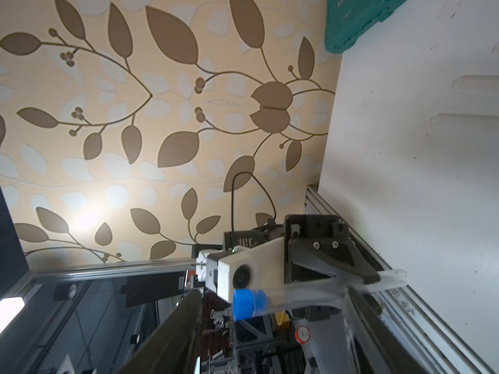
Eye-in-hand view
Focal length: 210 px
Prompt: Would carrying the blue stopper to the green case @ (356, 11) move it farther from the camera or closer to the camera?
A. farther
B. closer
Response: A. farther

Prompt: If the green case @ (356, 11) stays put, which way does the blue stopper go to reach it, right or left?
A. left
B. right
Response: B. right

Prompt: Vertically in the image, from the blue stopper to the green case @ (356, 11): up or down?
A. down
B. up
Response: B. up

